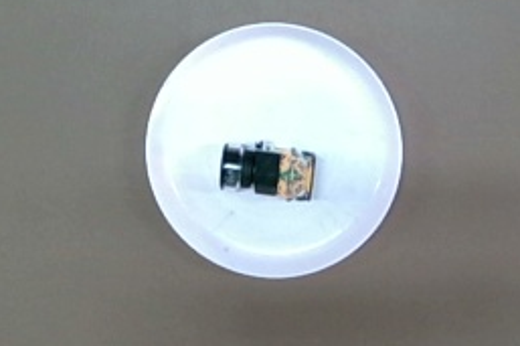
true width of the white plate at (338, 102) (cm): 19
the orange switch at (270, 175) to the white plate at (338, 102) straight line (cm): 7
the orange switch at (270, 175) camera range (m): 0.56
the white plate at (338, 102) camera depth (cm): 58
